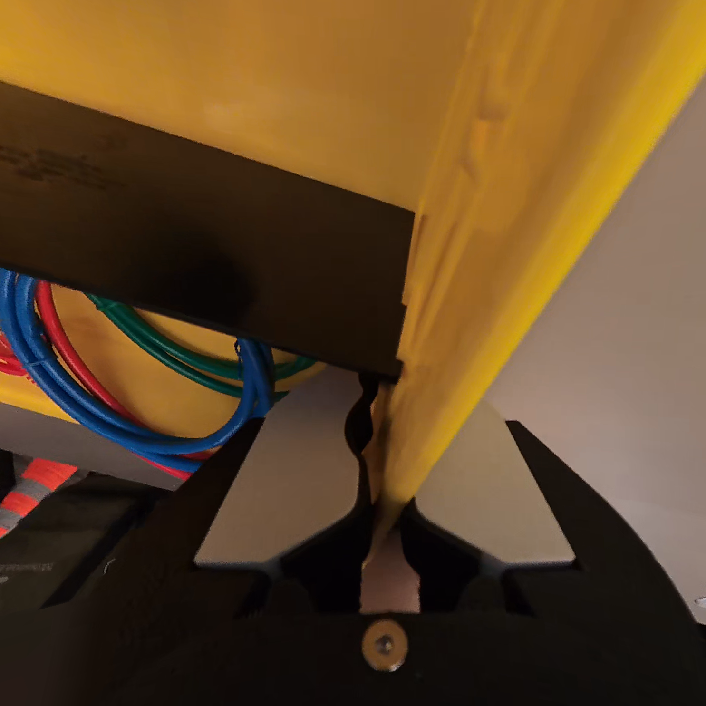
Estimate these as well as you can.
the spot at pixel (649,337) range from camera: 15 cm
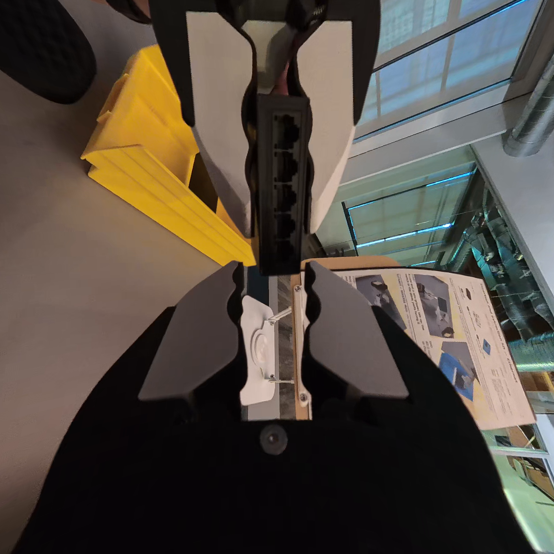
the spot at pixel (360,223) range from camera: 495 cm
